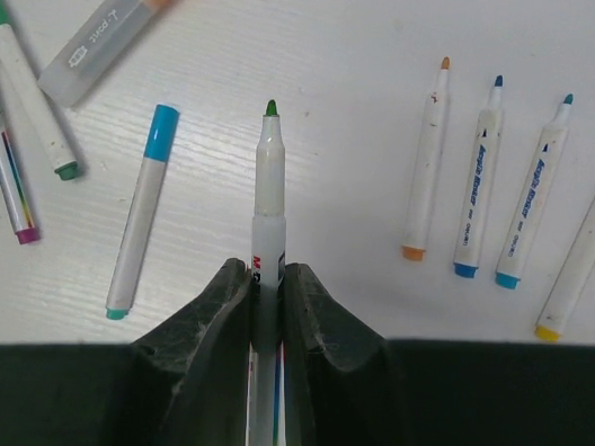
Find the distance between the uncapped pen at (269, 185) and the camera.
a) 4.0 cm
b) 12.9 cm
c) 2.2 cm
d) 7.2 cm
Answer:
b
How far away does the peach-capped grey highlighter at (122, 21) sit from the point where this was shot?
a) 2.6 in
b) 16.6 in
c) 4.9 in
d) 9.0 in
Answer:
d
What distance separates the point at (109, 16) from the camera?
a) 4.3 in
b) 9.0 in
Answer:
b
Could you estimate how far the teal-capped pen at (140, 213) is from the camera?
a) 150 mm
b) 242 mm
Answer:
b
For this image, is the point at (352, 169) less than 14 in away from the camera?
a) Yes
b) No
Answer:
a
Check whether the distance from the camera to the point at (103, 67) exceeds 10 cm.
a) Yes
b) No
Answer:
a
